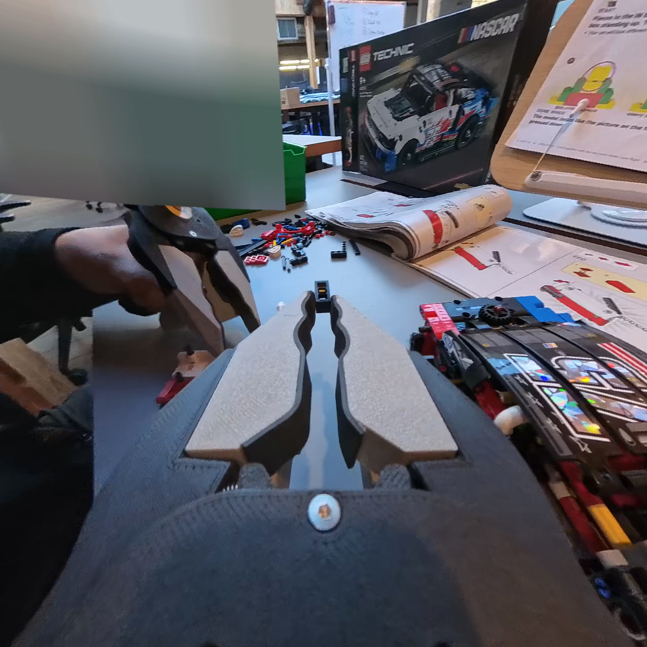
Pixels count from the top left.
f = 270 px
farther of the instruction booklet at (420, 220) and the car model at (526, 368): The instruction booklet
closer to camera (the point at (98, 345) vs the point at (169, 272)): The point at (169, 272)
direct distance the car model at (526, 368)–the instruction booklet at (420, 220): 25.9 centimetres
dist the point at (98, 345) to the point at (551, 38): 67.0 centimetres
